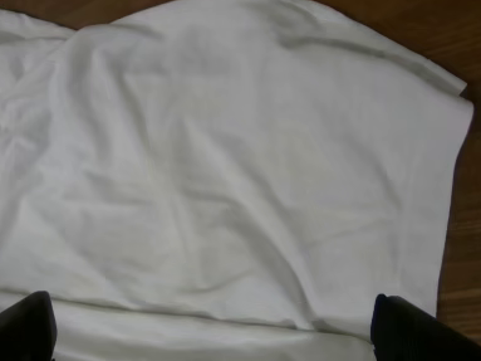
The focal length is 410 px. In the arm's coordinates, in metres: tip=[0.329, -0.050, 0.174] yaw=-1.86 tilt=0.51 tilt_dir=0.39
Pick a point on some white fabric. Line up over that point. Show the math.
White fabric: at (177, 165)
Spot straight below the gripper: (317, 206)
Error right in the image ≈ -0.104 m
Error up in the image ≈ 0.026 m
Image right, in the arm's axes = (cos(yaw), sin(yaw)) = (cos(-1.86), sin(-1.86)) = (-0.285, -0.958)
Image up, in the arm's axes = (-sin(yaw), cos(yaw)) = (0.958, -0.285)
Move = error right × image right + error up × image up = -0.104 × (-0.285, -0.958) + 0.026 × (0.958, -0.285) = (0.055, 0.092) m
Goal = tip + move = (0.329, -0.050) + (0.055, 0.092) = (0.384, 0.042) m
Distance to move = √(0.055² + 0.092²) = 0.107 m
Lined up already (within 0.02 m)? 0.107 ≥ 0.02, so no
